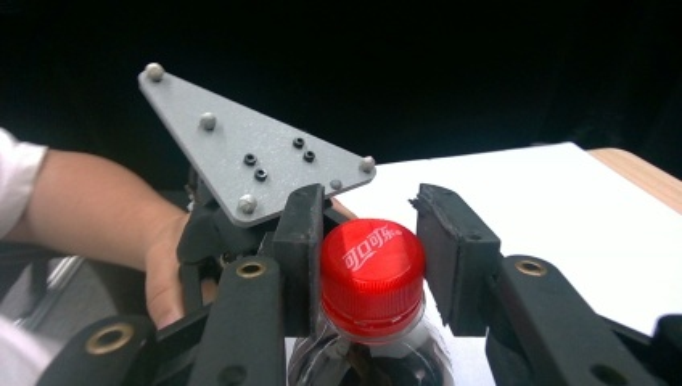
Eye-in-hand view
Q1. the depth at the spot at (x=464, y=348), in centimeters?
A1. 29.6 cm

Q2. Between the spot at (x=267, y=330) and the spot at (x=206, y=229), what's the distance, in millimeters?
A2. 113 mm

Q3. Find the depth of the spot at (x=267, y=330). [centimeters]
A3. 5.3 cm

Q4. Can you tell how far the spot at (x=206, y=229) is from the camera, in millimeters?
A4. 155 mm

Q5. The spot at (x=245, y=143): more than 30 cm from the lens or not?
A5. no

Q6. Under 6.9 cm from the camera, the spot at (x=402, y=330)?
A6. no

